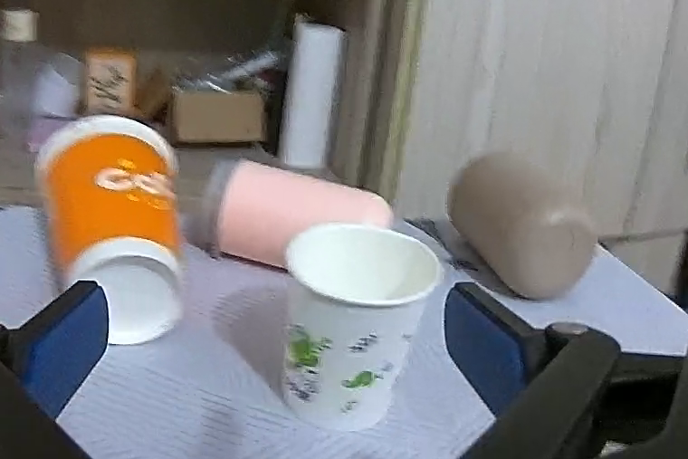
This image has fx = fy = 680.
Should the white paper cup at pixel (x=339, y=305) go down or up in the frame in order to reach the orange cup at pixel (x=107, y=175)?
up
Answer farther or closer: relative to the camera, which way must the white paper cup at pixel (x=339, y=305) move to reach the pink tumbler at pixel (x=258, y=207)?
farther
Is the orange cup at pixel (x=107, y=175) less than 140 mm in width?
yes
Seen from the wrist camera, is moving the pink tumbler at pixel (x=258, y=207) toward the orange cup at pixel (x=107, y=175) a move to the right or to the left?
left
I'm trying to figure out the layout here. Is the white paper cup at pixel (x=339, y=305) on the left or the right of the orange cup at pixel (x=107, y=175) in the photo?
right
